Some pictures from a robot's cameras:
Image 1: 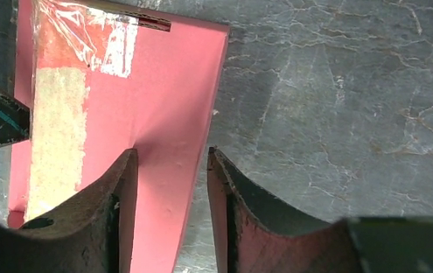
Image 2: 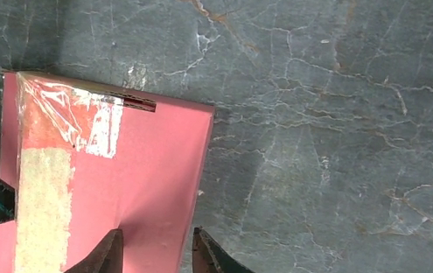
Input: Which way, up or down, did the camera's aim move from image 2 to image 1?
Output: down
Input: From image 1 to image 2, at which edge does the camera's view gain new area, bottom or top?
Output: top
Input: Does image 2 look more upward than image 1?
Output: yes
